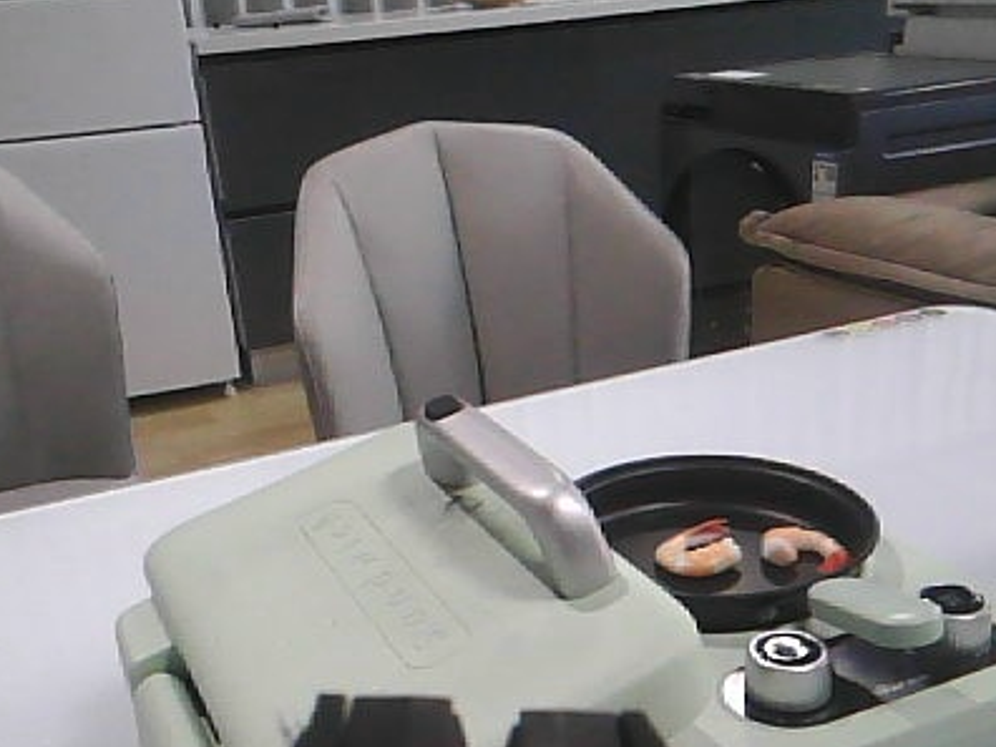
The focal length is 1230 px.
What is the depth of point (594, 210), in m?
1.47
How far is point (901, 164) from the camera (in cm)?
217.3
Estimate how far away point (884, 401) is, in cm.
97.0
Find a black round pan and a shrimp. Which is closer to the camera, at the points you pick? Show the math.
Black round pan: pixel (652, 499), depth: about 67.8 cm
Shrimp: pixel (702, 549), depth: about 61.2 cm
Compare the depths: 61.2 < 67.8
Closer to the camera: shrimp
